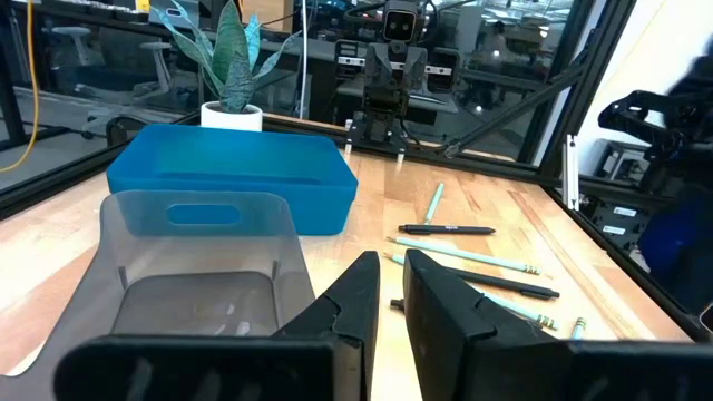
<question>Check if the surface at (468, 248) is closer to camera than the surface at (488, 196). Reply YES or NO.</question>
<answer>YES.</answer>
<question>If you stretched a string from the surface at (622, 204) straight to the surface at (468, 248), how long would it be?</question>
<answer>Roughly 0.506 m.</answer>
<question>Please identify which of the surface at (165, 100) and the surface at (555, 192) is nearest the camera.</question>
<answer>The surface at (555, 192).</answer>
